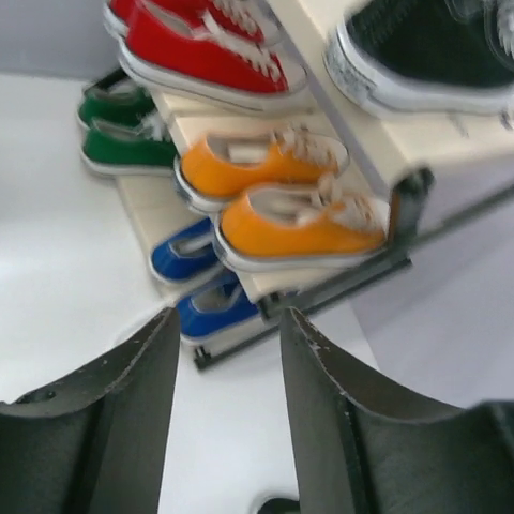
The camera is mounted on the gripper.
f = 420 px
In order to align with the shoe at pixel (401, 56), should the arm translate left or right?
Right
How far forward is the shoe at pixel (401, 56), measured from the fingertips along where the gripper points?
15.5 cm
